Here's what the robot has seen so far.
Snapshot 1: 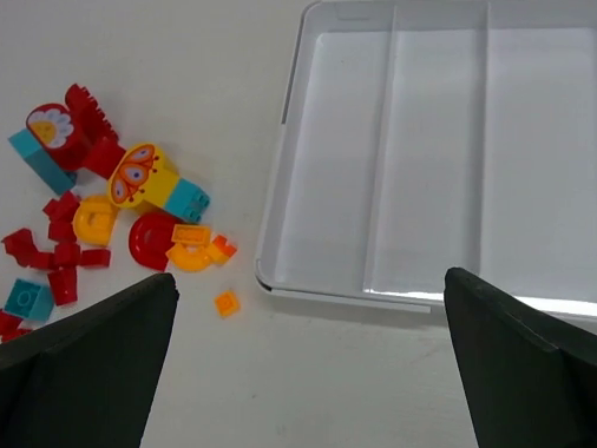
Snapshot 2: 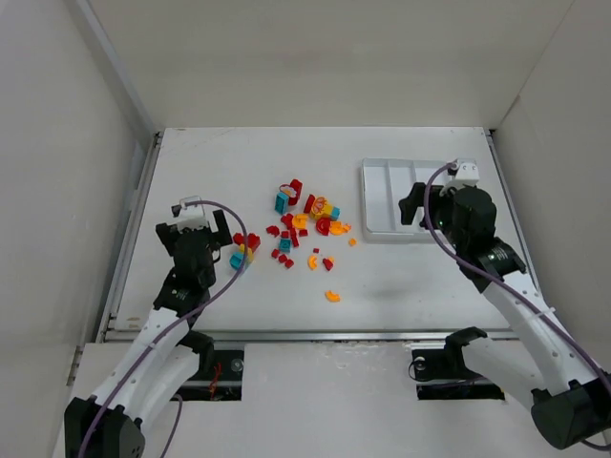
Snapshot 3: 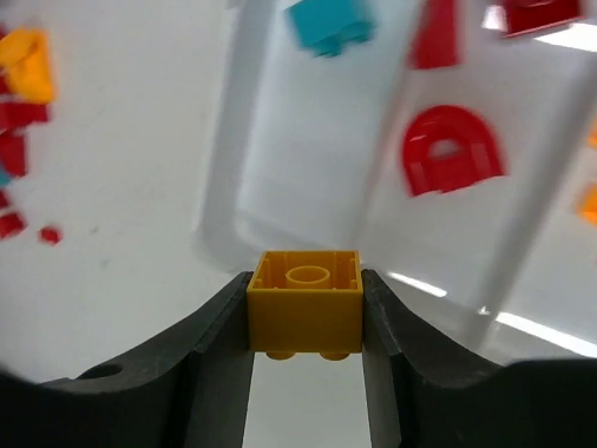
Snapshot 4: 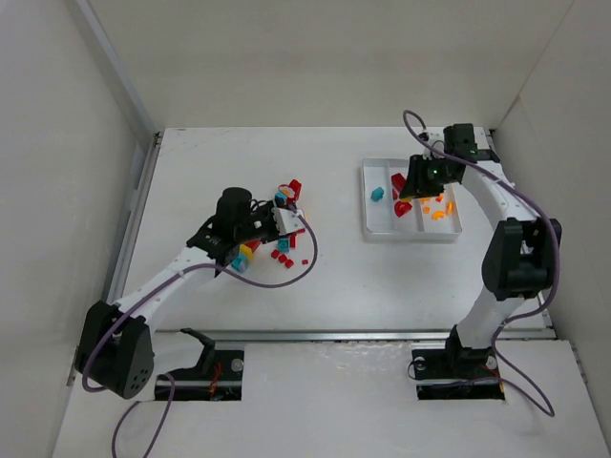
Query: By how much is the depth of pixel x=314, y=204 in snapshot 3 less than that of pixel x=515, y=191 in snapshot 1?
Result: 8.9 cm
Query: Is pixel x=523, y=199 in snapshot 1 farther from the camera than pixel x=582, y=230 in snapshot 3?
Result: Yes
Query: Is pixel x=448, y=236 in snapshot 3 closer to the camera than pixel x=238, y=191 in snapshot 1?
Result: Yes
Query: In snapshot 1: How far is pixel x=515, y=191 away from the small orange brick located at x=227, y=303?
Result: Approx. 25.1 cm
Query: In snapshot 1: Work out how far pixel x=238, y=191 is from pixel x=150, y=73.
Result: Approx. 18.1 cm
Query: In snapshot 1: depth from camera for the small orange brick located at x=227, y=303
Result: Approx. 39.5 cm
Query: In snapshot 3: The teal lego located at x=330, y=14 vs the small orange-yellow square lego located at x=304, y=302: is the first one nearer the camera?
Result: No
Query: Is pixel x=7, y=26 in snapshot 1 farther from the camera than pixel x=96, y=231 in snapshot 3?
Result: Yes
